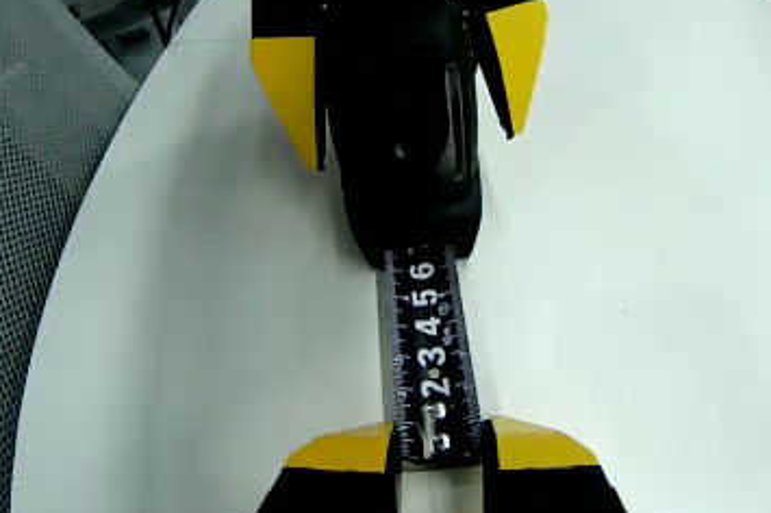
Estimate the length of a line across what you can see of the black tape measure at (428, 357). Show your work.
True span ≈ 2.3 cm
Endpoints: (389, 362), (467, 353)
Span in pixels = √((467 - 389)² + (362 - 353)²) = 79 px
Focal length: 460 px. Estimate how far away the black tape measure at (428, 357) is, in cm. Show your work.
Distance = focal length · true span / span in pixels = 460 · 2.3 / 79 = 13.4 cm
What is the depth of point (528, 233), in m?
0.17
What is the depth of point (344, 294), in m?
0.16
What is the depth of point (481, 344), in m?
0.14
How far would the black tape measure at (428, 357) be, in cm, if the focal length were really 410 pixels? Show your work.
Distance = focal length · true span / span in pixels = 410 · 2.3 / 79 = 11.9 cm
